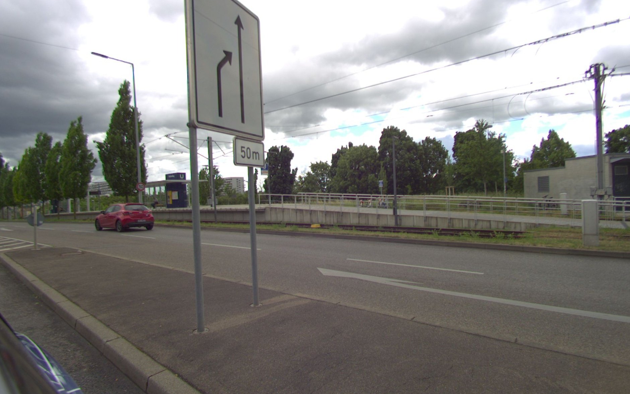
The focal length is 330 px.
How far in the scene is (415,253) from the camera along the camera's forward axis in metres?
8.78

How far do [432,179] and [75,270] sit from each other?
149 ft

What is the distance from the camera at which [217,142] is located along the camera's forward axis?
104 ft

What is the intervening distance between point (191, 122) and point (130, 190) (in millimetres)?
25249

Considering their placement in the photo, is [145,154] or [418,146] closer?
[145,154]

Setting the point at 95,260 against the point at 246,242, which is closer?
the point at 95,260

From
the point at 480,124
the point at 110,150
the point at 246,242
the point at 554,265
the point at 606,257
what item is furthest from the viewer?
the point at 480,124

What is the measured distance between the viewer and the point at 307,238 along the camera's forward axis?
12.7 m

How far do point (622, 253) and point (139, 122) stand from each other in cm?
2874

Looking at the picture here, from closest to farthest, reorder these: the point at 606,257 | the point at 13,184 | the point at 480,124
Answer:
the point at 606,257, the point at 480,124, the point at 13,184

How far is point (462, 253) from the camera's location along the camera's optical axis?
856 centimetres

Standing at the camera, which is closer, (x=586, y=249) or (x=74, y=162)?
(x=586, y=249)

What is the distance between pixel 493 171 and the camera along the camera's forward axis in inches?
1186

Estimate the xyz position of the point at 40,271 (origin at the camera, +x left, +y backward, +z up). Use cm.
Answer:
(548, -662, -145)

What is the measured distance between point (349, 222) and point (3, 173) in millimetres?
61853

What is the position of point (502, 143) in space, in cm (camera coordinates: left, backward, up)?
(-1673, -2999, 463)

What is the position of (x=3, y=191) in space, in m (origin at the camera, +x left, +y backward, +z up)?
(45.86, -48.58, 0.75)

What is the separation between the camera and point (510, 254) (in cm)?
830

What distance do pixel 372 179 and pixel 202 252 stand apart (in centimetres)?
3387

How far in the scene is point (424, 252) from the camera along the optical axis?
8.90 meters

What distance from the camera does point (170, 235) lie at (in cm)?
1495

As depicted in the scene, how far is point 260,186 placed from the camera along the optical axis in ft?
211

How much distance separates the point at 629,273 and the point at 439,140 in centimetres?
4382
